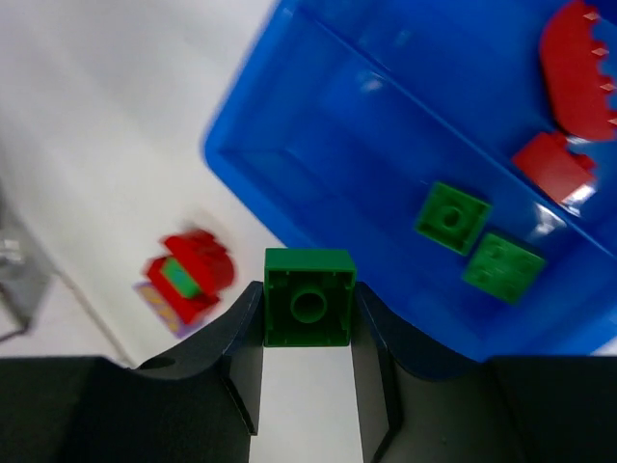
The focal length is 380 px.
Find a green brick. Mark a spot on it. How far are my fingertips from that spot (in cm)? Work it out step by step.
Where the fingertips would meet: pixel (308, 291), depth ≈ 14.9 cm
Green brick: pixel (309, 284), depth ≈ 13.3 cm
Forward = object depth - fingertip depth = 13.3 - 14.9 = -1.6 cm
Right of the fingertips ≈ 0.1 cm
Down from the fingertips ≈ -0.5 cm
Distance = sqrt(forward^2 + right^2 + down^2) = sqrt((-1.6)^2 + 0.1^2 + (-0.5)^2) = 1.7 cm
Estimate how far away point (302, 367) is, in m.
0.308
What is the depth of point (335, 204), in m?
0.251
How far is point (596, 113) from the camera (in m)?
0.169
